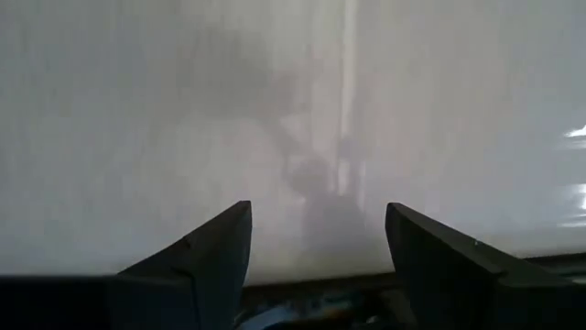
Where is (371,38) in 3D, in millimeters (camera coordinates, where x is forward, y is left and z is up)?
(221, -58, 95)

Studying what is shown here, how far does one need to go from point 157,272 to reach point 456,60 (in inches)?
10.16

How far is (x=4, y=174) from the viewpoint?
217 mm

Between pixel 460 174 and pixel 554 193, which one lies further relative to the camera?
pixel 554 193

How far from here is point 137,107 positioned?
21.4 centimetres

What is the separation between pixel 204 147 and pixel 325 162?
98mm

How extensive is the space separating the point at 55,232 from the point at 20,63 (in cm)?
12.8

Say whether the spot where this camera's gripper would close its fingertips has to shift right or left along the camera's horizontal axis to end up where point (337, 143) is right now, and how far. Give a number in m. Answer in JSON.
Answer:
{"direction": "right", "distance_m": 0.025}

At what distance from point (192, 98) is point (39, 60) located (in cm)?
10.0

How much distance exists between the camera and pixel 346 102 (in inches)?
9.20

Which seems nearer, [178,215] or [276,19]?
[276,19]

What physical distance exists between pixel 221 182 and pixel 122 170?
75mm

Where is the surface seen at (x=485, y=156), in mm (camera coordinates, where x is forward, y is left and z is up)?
(267, -174, 9)

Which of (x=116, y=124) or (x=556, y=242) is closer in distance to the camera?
(x=116, y=124)

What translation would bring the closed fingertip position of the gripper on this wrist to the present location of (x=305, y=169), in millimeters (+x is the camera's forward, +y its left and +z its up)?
(139, 1, 16)

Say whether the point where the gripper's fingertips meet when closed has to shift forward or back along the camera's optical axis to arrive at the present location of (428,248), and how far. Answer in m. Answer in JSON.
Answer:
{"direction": "back", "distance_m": 0.029}

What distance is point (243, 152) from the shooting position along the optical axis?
0.774 ft

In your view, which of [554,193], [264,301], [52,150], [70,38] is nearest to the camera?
[70,38]

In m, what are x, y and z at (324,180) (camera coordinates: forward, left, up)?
(0.253, -0.026, -0.012)

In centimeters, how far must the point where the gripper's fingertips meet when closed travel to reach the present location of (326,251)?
18.0

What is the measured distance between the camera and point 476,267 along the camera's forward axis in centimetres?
6.2

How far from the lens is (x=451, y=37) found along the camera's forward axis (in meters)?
0.228

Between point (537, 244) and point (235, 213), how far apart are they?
0.357 metres

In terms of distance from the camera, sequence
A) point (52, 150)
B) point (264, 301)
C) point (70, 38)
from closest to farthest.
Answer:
point (70, 38) → point (52, 150) → point (264, 301)

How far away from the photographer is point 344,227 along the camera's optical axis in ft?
0.891

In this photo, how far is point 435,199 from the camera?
10.82 inches

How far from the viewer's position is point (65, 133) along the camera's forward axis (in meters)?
0.213
